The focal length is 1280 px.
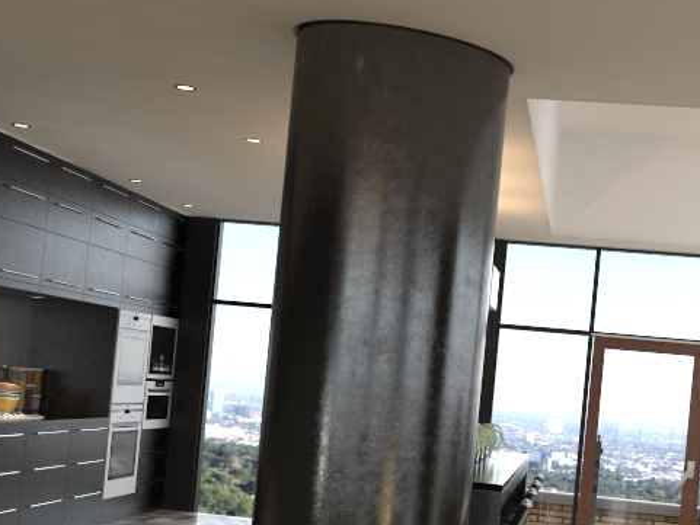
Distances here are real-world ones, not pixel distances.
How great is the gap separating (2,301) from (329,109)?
5346mm

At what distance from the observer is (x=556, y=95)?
5320 mm

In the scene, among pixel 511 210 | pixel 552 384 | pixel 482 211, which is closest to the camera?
pixel 482 211

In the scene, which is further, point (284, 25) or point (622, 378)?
point (622, 378)

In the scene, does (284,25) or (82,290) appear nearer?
(284,25)

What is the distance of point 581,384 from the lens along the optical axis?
10438 millimetres

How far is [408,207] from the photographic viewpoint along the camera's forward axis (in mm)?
4511

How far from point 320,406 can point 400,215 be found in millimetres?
719

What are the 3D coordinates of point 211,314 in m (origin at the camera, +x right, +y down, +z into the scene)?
(-1.18, 0.45, 11.00)

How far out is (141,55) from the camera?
211 inches

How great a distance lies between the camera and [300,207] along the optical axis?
14.8 feet

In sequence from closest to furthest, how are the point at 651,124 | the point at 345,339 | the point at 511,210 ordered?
1. the point at 345,339
2. the point at 511,210
3. the point at 651,124

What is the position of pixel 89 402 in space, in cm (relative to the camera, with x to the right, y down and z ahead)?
(-194, 104, 956)

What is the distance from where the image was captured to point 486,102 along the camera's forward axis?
4740mm

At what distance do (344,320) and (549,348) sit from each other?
6.32 m

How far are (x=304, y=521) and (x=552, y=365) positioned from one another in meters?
6.38

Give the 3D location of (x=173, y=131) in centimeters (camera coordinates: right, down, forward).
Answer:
(-95, -70, 704)

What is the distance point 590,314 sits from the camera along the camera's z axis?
10.5 meters

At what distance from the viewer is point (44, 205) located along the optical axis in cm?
818

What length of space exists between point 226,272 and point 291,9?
674 cm

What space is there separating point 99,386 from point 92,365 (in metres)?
0.16

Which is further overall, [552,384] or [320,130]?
[552,384]

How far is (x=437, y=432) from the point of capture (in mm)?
4558
